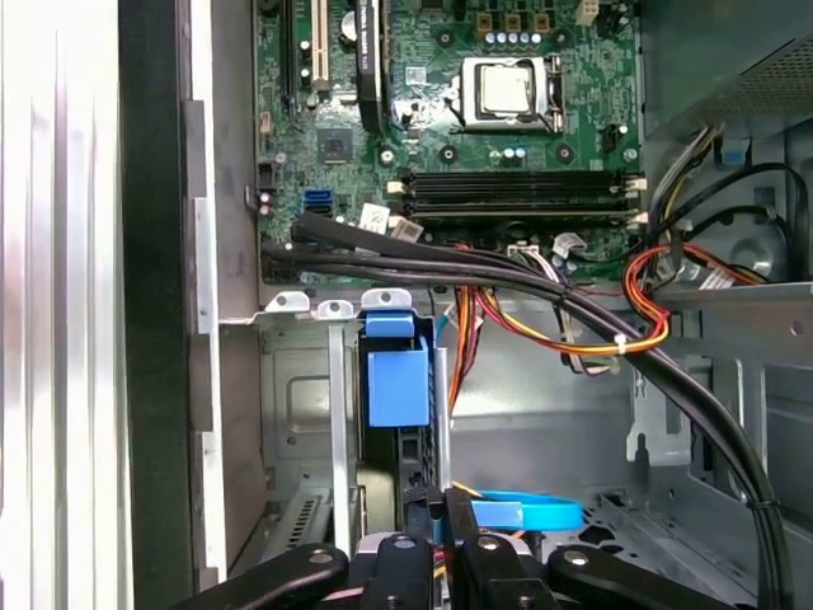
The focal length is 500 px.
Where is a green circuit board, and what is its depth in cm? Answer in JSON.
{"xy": [430, 43], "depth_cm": 31.8}
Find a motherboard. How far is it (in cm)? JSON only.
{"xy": [433, 121], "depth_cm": 31.8}
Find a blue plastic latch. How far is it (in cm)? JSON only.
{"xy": [385, 324], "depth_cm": 17.2}
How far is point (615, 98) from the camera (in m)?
0.324
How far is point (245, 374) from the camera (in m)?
0.289
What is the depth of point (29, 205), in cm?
32.4
